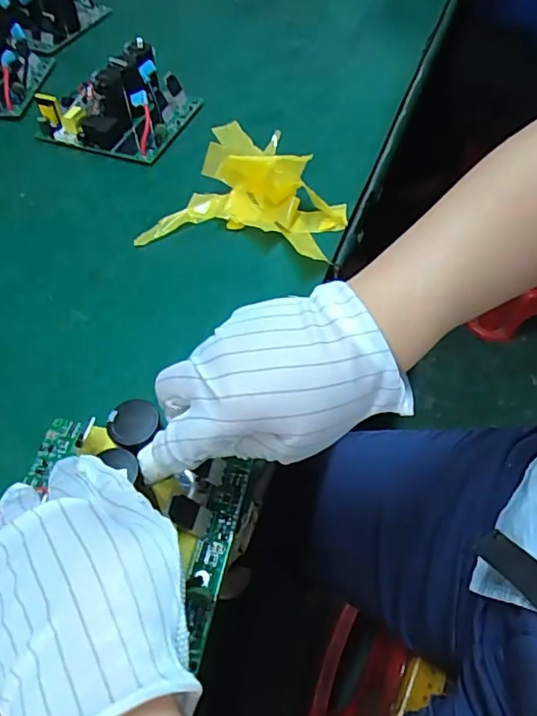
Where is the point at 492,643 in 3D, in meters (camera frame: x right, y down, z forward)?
(0.160, 0.204, 0.379)

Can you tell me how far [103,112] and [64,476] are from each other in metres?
0.407

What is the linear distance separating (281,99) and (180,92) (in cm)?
10.8

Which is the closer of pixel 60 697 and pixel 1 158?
pixel 60 697

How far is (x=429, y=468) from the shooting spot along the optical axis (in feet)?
1.514

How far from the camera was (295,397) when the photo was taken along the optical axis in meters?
0.245

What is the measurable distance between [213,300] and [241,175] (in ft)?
0.410

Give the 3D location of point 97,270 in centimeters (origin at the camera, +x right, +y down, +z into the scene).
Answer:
(-14.2, -7.3, 44.1)

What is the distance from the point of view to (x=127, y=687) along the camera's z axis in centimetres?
17.2

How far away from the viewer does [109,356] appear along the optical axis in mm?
396

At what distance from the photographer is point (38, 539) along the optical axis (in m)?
0.222

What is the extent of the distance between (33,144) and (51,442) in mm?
355

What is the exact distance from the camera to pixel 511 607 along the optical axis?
0.342 metres

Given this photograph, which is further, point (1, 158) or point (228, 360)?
point (1, 158)

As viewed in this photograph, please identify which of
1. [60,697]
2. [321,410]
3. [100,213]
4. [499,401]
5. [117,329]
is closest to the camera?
[60,697]

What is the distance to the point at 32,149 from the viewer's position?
1.787ft

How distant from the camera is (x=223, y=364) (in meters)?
0.253

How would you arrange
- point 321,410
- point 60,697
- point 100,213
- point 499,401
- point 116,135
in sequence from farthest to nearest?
point 499,401, point 116,135, point 100,213, point 321,410, point 60,697

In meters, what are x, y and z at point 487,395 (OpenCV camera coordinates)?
(0.498, 0.085, 1.206)

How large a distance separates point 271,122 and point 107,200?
0.186 meters

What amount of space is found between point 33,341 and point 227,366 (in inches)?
8.70

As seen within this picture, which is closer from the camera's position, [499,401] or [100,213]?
[100,213]

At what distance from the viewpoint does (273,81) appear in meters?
0.602
